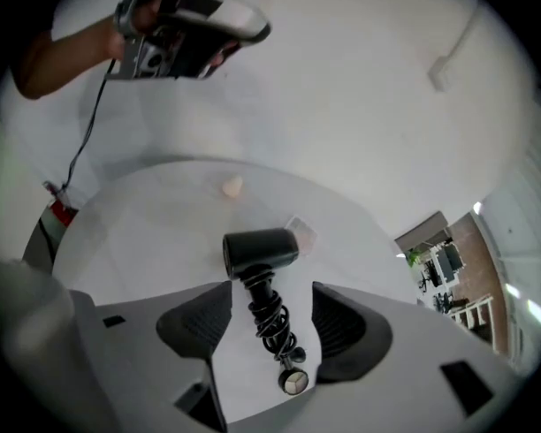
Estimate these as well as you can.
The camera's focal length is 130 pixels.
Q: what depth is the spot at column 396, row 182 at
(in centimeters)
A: 46.8 cm
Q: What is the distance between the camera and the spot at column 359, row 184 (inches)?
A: 19.6 in
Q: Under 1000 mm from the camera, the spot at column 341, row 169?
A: yes
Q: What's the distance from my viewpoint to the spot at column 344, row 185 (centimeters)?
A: 50.8 cm
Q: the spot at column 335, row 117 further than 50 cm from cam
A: no
